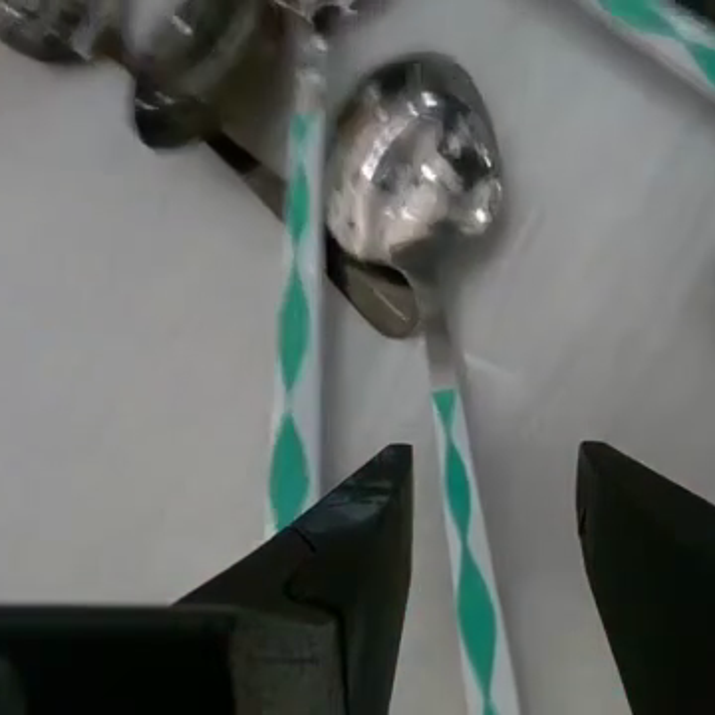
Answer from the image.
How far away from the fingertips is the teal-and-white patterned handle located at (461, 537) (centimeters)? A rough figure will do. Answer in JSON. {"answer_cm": 6}
